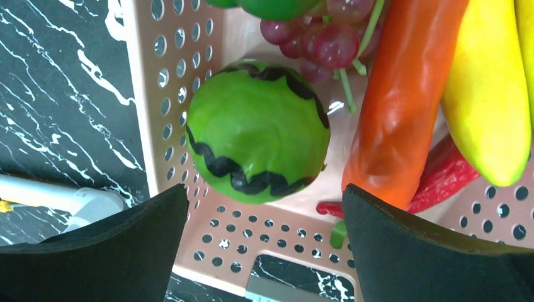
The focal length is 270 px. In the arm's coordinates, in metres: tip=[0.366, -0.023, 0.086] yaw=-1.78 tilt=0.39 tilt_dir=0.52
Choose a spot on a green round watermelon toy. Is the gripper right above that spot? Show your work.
Green round watermelon toy: pixel (258, 126)
Going straight down, the gripper lands at: (263, 188)
Offset right in the image: about 0.000 m
Offset up in the image: about 0.041 m
Image right, in the arm's axes = (cos(yaw), sin(yaw)) = (cos(-1.78), sin(-1.78)) = (-0.208, -0.978)
Image up, in the arm's axes = (-sin(yaw), cos(yaw)) = (0.978, -0.208)
Move = offset right * image right + offset up * image up = 0.000 * (-0.208, -0.978) + 0.041 * (0.978, -0.208) = (0.040, -0.009) m
Goal = tip + move = (0.366, -0.023) + (0.040, -0.009) = (0.406, -0.032) m
Distance to move = sqrt(0.040^2 + (-0.009)^2) = 0.041 m
Lined up (within 0.02 m)? 0.041 >= 0.02, so no
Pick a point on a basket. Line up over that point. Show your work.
Basket: pixel (203, 36)
Going straight down, the gripper lands at: (263, 188)
Offset right in the image: about -0.043 m
Offset up in the image: about 0.070 m
Image right, in the arm's axes = (cos(yaw), sin(yaw)) = (cos(-1.78), sin(-1.78)) = (-0.208, -0.978)
Image up, in the arm's axes = (-sin(yaw), cos(yaw)) = (0.978, -0.208)
Move = offset right * image right + offset up * image up = -0.043 * (-0.208, -0.978) + 0.070 * (0.978, -0.208) = (0.077, 0.027) m
Goal = tip + move = (0.366, -0.023) + (0.077, 0.027) = (0.443, 0.004) m
Distance to move = sqrt(0.077^2 + 0.027^2) = 0.082 m
Lined up before the move (within 0.02 m)? 0.082 >= 0.02, so no
